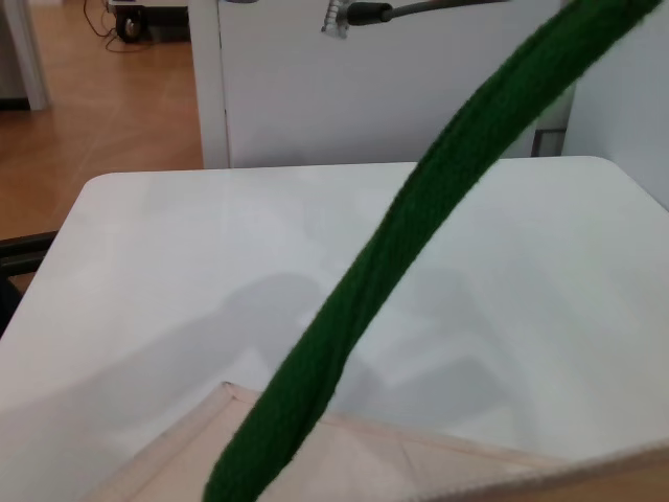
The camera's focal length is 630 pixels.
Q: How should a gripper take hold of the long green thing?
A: Pinch it gently across its narrow width and lift slowly, since it looks like soft fabric.
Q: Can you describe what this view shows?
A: A long strip of green fabric runs diagonally across the view, in front of a white table with rounded corners. Some pale beige cloth is at the bottom, and behind the table are white panels and a brown floor.
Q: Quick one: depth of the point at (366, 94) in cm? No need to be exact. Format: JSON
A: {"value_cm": 72}
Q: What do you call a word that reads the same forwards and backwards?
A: A palindrome.
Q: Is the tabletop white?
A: Yes, it's white.
